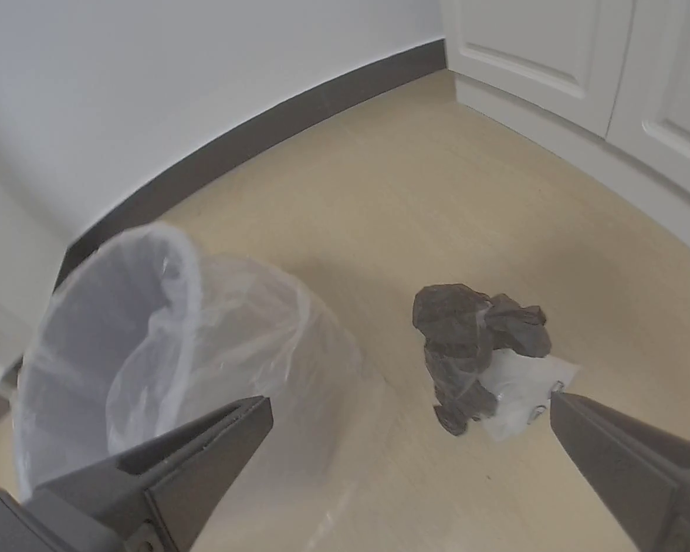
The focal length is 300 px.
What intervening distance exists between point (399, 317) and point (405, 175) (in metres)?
0.283

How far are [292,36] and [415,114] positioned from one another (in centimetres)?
34.8

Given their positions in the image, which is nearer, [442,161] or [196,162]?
[442,161]

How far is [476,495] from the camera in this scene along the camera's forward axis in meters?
0.245

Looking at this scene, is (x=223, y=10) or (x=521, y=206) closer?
(x=521, y=206)

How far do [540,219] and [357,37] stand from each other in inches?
24.82

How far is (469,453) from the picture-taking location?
0.270 m

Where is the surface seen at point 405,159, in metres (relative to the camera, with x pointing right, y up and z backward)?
(0.113, 0.228, -0.558)

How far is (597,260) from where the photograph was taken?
1.037 feet

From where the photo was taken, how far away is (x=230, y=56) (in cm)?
57.1

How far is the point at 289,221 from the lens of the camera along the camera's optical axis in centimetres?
56.4

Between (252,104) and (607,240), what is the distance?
0.784 m

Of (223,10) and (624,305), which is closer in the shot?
(624,305)

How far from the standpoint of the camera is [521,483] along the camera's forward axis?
23.4 centimetres

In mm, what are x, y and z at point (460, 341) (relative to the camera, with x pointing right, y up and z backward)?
(83, -50, -210)

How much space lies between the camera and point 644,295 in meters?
0.266

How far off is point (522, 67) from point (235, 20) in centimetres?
59.6

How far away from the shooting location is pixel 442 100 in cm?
65.3

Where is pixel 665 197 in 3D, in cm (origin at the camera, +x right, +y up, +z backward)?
(43.8, 10.1, -26.4)

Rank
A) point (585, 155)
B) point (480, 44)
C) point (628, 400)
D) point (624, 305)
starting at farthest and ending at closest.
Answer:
1. point (480, 44)
2. point (585, 155)
3. point (624, 305)
4. point (628, 400)

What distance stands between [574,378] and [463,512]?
0.600 ft

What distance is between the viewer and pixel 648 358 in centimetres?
23.2

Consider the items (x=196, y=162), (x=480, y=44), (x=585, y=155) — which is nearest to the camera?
(x=585, y=155)
